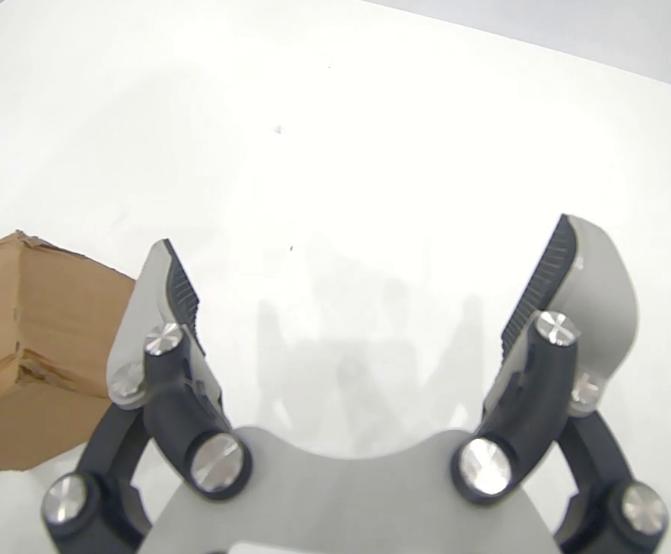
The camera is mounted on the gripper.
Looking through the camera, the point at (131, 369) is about 0.082 m away.
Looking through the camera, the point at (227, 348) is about 0.220 m away.
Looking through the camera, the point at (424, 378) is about 0.202 m away.
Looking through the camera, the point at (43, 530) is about 0.197 m away.
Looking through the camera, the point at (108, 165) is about 0.284 m away.
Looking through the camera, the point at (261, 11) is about 0.344 m away.
